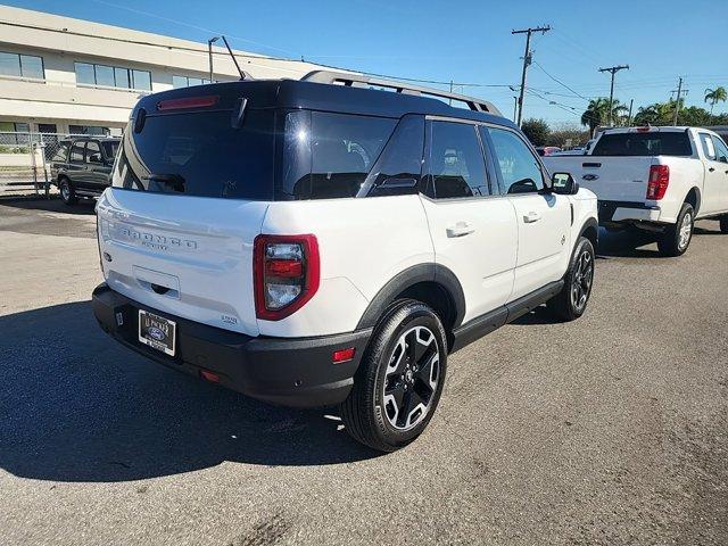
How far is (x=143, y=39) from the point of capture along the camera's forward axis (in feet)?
138

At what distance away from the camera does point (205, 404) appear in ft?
11.4

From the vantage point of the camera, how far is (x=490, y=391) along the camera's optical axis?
12.3 feet

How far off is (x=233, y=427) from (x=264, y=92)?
1957 mm

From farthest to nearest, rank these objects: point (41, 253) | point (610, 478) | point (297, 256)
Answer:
point (41, 253), point (610, 478), point (297, 256)

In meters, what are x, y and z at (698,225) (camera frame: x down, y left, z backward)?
(-1.17, -8.31, -13.11)

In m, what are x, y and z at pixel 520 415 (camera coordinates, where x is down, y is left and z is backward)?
(0.92, -1.01, -3.42)

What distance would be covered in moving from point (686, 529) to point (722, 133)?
81.4ft

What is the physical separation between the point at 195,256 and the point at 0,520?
1.46 meters

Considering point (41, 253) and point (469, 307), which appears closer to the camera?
point (469, 307)

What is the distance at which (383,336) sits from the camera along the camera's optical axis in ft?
8.89

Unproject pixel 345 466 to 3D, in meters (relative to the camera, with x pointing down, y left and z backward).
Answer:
(1.05, 0.10, -2.85)

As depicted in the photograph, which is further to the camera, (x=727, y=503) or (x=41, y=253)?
(x=41, y=253)

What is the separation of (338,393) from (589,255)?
3.73 m

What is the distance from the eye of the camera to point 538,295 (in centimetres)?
438

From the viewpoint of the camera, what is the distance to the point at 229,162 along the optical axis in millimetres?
2596

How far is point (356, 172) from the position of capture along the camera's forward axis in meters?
2.69

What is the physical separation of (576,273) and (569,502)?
2937 mm

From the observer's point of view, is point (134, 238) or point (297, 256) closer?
point (297, 256)

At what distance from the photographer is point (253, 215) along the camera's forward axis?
7.70 feet

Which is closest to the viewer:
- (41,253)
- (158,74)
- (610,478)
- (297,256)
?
(297,256)

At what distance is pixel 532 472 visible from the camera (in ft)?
9.19

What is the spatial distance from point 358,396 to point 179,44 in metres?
49.0
